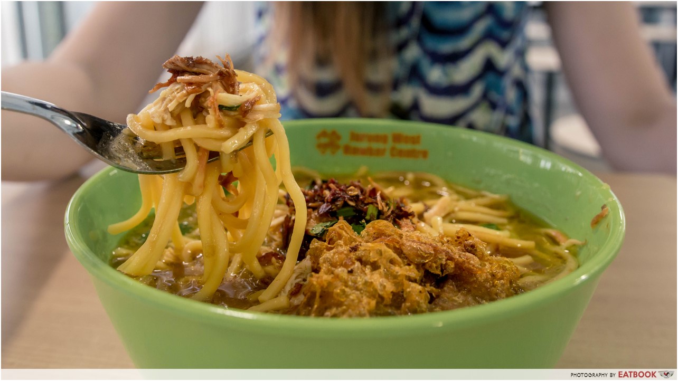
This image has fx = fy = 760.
distance from camera to the crispy fried fritter? Answer in a sentence.

The z-distance from the camera to the crispy fried fritter is 0.272m.

Which one is closer up, the spot at (673, 316) or the spot at (434, 263)? Answer in a sentence.

Depth-wise, of the spot at (673, 316) and the spot at (434, 263), the nearer is the spot at (434, 263).

Say the depth of the spot at (633, 307). Answer in a sentence.

The distance between the lens and the spot at (633, 307) is 0.377m.

Checking: how far is the spot at (664, 314) from my camera right now? Answer in a sentence.

The spot at (664, 314) lies at roughly 0.370m from the camera.

